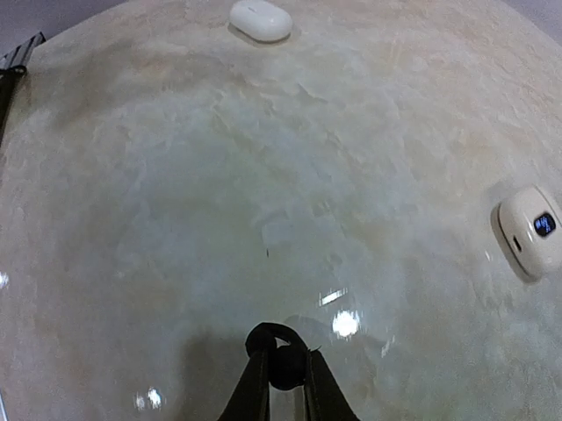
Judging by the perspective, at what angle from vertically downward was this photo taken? 27 degrees
